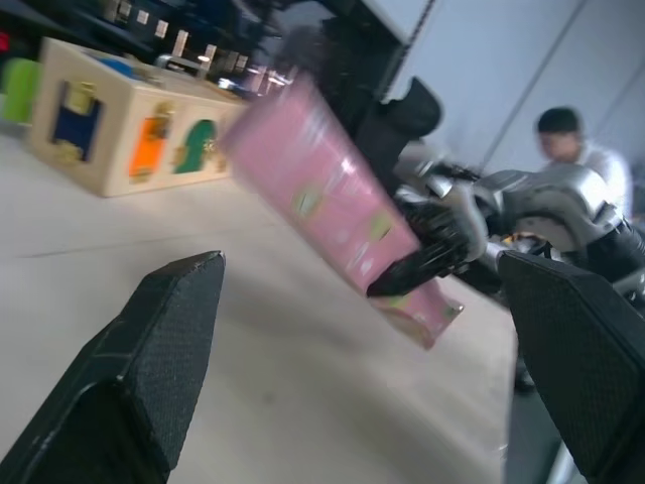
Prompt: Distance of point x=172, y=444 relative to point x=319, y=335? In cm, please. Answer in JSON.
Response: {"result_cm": 30.7}

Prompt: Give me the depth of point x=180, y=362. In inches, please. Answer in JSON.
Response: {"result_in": 2.9}

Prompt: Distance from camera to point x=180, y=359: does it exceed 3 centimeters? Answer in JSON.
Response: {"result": true}

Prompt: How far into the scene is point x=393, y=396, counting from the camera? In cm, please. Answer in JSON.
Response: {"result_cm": 34.0}

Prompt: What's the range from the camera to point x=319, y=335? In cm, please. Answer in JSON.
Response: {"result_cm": 37.1}

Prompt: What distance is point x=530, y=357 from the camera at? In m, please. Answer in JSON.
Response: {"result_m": 0.088}

